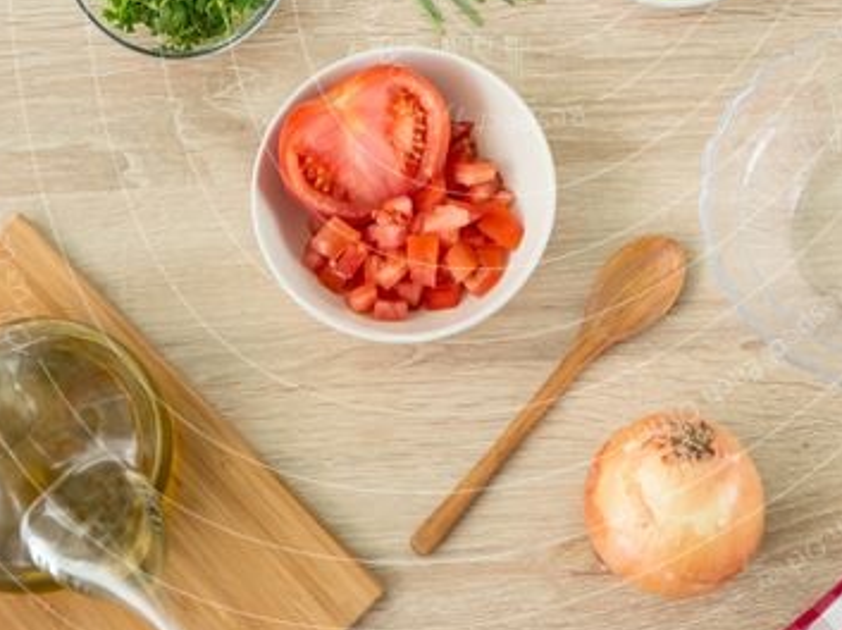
Can I get the width of the white ceramic bowl at 494,141?
a) 0.22 metres b) 0.14 metres
b
Need to know how long the wooden spoon is before moving on.
a) 0.11 metres b) 0.06 metres c) 0.35 metres d) 0.19 metres
d
Distance of the wooden spoon from the lens?
a) 1.38 metres b) 0.44 metres c) 0.78 metres d) 2.45 metres
a
Measure the straight-line distance from the white ceramic bowl at 494,141 to the wooden spoon at 599,330.
a) 0.02 metres b) 0.03 metres c) 0.06 metres d) 0.10 metres
d
